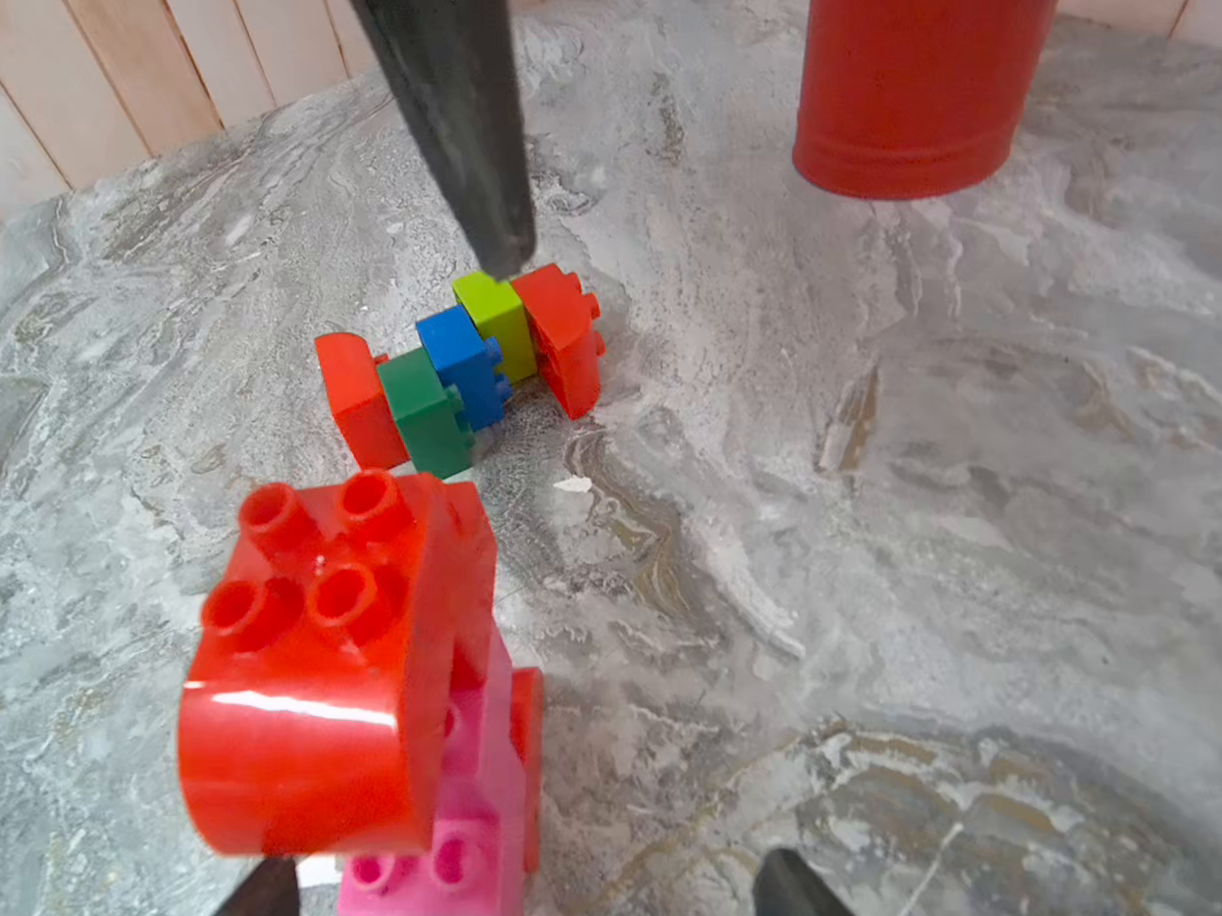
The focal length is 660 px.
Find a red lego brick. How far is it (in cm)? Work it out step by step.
Location: (560, 310)
Edge pixels: (545, 266), (592, 406)
Size in pixels = √((592 − 545)² + (406 − 266)²) = 148 px
Real size ≈ 5.5 cm
Depth = focal length × real size ÷ size in pixels = 660 × 5.5 ÷ 148 = 24.5 cm
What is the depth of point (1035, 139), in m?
0.299
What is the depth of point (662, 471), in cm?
22.6
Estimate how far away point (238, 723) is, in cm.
8.1
